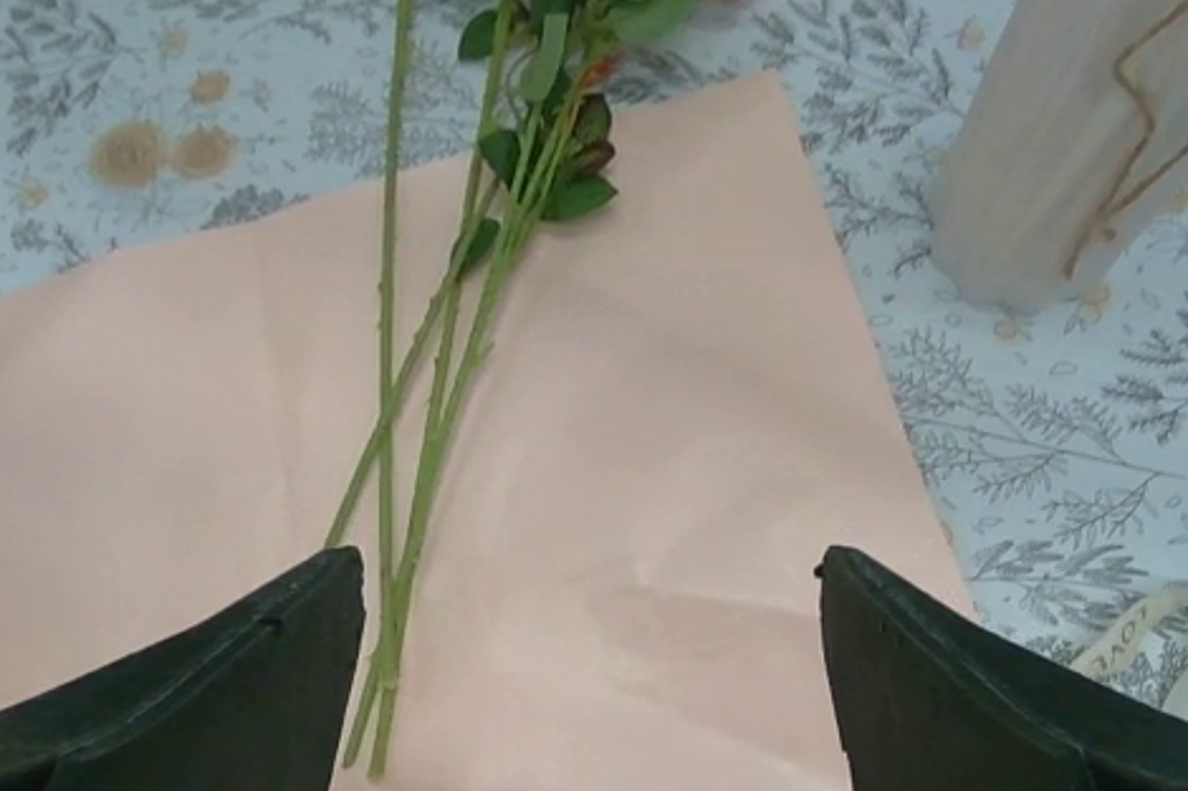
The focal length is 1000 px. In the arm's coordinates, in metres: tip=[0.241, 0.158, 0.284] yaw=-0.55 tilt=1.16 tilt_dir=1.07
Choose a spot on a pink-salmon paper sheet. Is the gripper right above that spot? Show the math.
Pink-salmon paper sheet: at (44, 478)
Spot straight below the gripper: (671, 674)
Gap right in the image ≈ -0.288 m
Gap up in the image ≈ 0.087 m
Image right, in the arm's axes = (cos(yaw), sin(yaw)) = (cos(-0.55), sin(-0.55)) = (0.853, -0.523)
Image up, in the arm's axes = (-sin(yaw), cos(yaw)) = (0.523, 0.853)
Move = gap right * image right + gap up * image up = -0.288 * (0.853, -0.523) + 0.087 * (0.523, 0.853) = (-0.200, 0.225) m
New position = tip + move = (0.241, 0.158) + (-0.200, 0.225) = (0.041, 0.383) m
Length of the move = sqrt((-0.200)^2 + 0.225^2) = 0.301 m
Lined up (within 0.02 m)? 0.301 >= 0.02, so no
